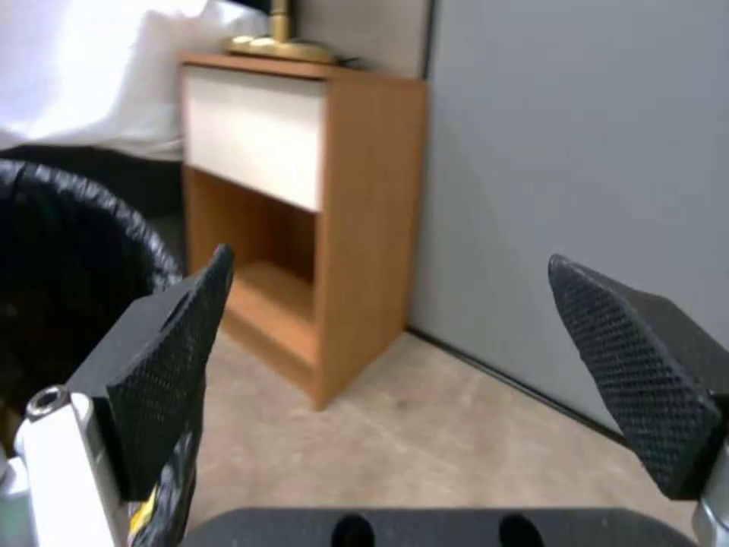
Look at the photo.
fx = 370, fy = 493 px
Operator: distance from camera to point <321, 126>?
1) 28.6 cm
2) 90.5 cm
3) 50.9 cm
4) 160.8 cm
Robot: 3)
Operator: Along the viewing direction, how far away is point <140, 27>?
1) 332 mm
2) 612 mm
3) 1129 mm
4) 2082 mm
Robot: 2)
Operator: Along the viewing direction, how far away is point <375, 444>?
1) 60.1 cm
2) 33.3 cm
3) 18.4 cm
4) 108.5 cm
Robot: 1)
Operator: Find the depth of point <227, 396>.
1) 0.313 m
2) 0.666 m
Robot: 2)
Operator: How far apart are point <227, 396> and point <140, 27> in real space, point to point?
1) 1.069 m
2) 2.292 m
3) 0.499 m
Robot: 3)
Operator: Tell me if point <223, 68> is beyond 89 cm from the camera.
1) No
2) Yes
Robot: 1)
